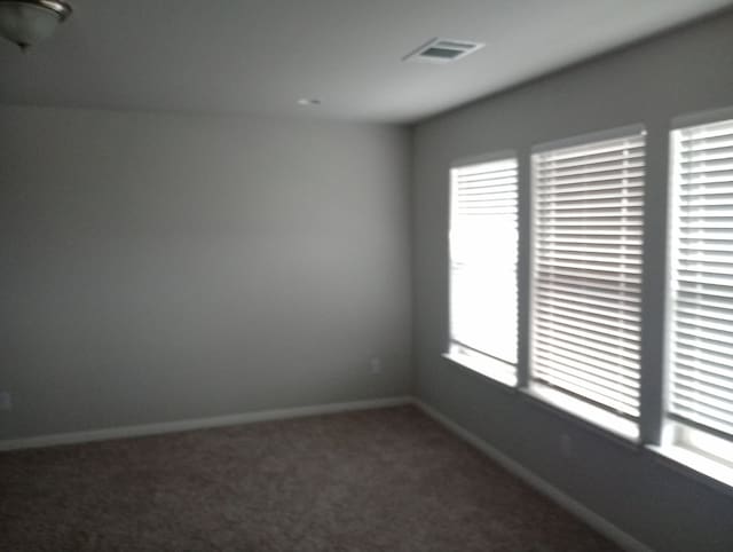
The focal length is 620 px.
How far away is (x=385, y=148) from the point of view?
5297 millimetres

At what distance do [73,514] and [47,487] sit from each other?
1.59ft

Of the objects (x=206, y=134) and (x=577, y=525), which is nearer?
(x=577, y=525)

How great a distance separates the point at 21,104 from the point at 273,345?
254 cm

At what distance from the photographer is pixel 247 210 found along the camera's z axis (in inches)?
195

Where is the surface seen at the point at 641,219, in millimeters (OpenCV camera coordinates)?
(1305, -269, 2939)

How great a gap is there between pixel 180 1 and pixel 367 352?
358 centimetres

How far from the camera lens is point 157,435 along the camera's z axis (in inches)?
187

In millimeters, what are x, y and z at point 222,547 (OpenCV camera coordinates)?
(-727, 1375, 3137)

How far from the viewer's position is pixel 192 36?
274cm

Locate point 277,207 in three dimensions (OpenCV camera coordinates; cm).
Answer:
(-72, -55, 504)

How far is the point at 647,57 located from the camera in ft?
9.45

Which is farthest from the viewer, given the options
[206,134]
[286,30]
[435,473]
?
[206,134]

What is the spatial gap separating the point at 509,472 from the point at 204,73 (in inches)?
121

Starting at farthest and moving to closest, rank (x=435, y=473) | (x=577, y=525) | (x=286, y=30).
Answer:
1. (x=435, y=473)
2. (x=577, y=525)
3. (x=286, y=30)

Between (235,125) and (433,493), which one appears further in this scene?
(235,125)

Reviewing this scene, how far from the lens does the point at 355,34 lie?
9.00 ft

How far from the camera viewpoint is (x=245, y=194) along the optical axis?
493cm

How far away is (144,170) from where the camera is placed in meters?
4.66

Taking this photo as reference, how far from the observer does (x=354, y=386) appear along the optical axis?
17.6ft

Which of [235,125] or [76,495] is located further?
[235,125]

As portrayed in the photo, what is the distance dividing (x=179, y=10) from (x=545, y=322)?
257cm

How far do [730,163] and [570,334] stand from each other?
4.18ft
